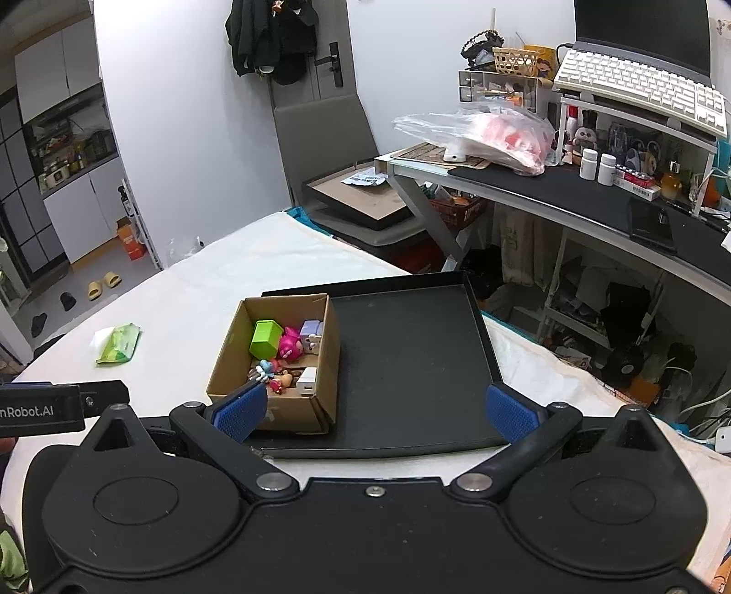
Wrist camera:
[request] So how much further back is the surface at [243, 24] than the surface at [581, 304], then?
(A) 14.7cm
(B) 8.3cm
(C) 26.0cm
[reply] C
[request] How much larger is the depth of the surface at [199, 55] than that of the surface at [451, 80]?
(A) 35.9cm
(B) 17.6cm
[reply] A
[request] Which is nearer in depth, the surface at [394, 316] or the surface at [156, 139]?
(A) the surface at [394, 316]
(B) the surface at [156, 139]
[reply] A
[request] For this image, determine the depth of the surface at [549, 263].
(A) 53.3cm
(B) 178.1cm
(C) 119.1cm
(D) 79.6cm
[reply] D
